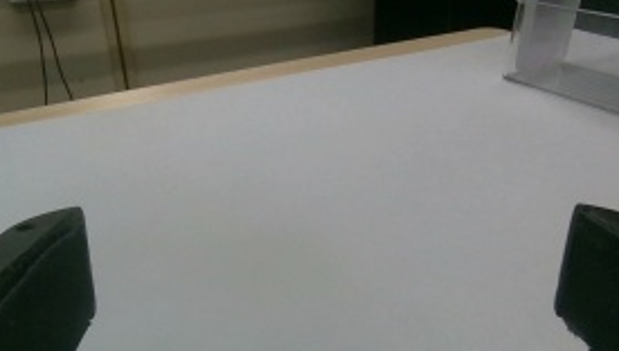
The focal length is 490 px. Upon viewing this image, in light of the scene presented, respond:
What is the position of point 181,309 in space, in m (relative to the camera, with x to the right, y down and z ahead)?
(-0.056, 0.059, 0.208)

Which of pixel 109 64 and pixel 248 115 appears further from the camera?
pixel 109 64

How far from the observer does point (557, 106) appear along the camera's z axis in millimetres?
425

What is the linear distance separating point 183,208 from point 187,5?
136.9cm

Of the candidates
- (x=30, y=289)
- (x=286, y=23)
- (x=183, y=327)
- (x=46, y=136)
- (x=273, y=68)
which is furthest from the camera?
(x=286, y=23)

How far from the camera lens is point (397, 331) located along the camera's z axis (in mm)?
202

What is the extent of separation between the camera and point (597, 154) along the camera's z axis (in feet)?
1.146

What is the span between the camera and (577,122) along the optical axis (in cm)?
39.5

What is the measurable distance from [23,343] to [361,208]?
0.226 metres

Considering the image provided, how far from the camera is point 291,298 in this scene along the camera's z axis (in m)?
0.217

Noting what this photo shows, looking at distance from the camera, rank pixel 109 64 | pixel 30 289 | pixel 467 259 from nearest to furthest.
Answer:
pixel 30 289 < pixel 467 259 < pixel 109 64

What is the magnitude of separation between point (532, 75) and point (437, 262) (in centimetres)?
28.8

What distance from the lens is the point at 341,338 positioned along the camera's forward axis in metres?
0.198

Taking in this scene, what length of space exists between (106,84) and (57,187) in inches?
49.82

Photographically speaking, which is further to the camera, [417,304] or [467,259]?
[467,259]

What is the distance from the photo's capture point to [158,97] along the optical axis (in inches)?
19.07

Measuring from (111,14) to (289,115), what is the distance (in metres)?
1.188

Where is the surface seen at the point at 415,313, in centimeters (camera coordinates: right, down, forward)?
(4.5, 6.0, 21.1)

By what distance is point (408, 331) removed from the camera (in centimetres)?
20.2

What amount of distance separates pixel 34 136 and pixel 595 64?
439 mm

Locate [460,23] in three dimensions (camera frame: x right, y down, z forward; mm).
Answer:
(439, -445, 1484)

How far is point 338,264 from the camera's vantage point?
23.8 cm

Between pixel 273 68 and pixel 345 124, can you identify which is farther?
pixel 273 68
